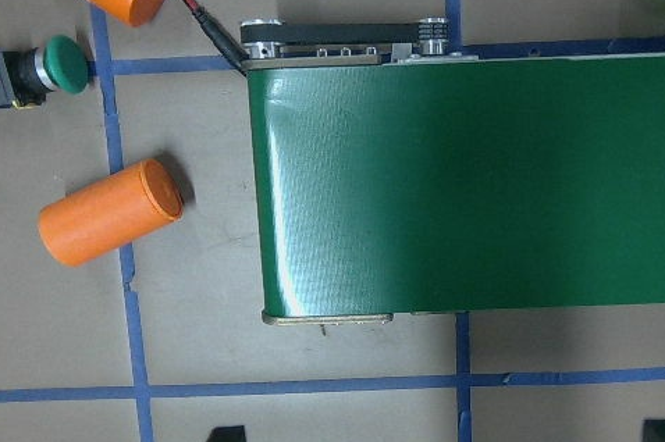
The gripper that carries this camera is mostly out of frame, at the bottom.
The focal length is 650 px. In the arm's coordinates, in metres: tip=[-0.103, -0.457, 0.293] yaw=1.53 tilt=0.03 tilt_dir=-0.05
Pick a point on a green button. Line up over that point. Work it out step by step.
Green button: at (66, 63)
Where the gripper would land: (412, 247)
Error right in the picture ≈ -0.222 m
Error up in the picture ≈ 0.117 m
Picture right, in the arm's axes = (cos(yaw), sin(yaw)) = (cos(1.53), sin(1.53)) = (0.041, 0.999)
Picture up, in the arm's axes = (-sin(yaw), cos(yaw)) = (-0.999, 0.041)
Move = error right × picture right + error up × picture up = -0.222 × (0.041, 0.999) + 0.117 × (-0.999, 0.041) = (-0.126, -0.217) m
Target = tip + move = (-0.103, -0.457) + (-0.126, -0.217) = (-0.229, -0.674) m
Length of the move = √((-0.126)² + (-0.217)²) = 0.251 m
Lined up to begin with (within 0.02 m)? 0.251 ≥ 0.02, so no
